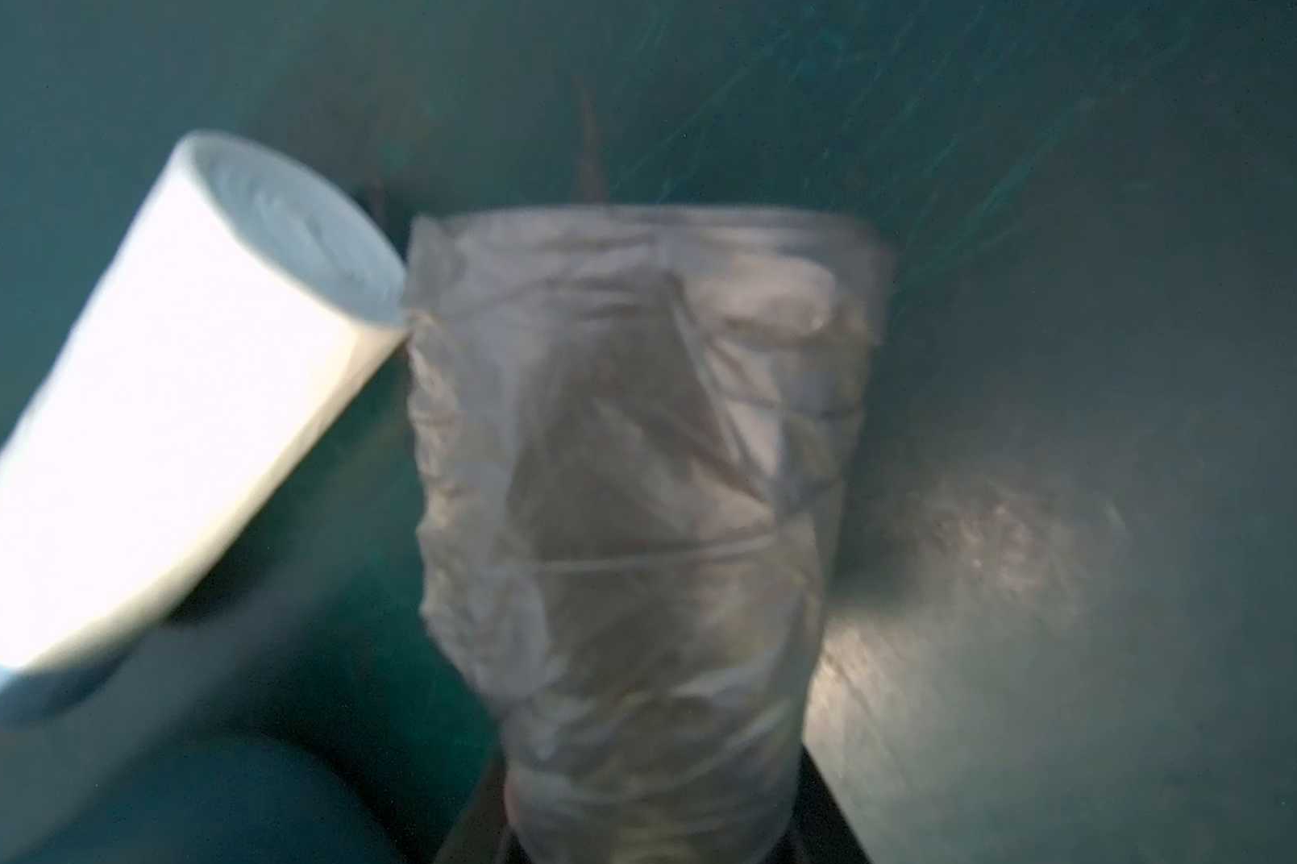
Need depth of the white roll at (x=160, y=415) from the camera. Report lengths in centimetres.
10.8
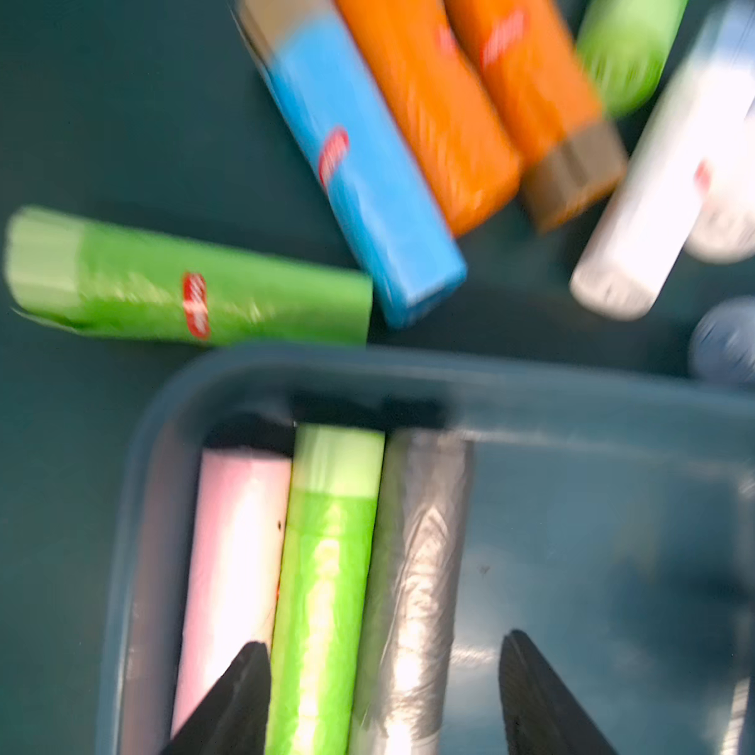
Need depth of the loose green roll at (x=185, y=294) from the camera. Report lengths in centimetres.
17.5
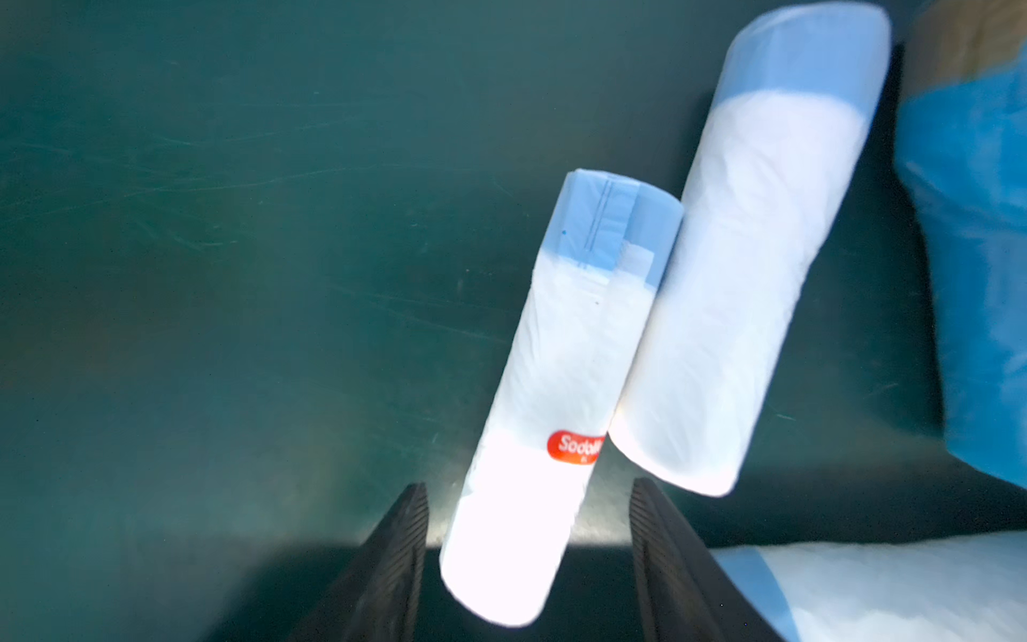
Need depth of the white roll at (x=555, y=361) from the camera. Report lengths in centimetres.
11.8
